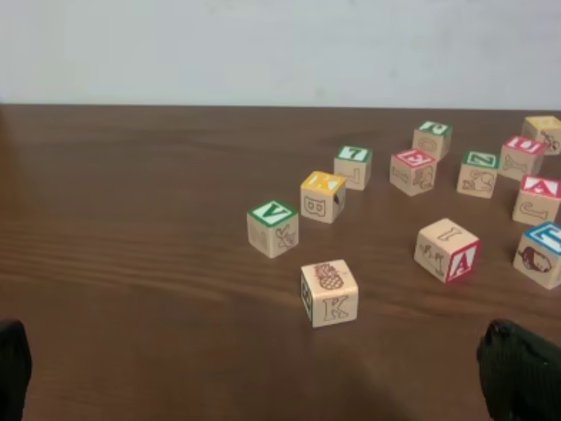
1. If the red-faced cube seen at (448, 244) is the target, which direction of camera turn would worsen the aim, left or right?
left
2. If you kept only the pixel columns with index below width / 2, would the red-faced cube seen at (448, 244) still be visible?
no
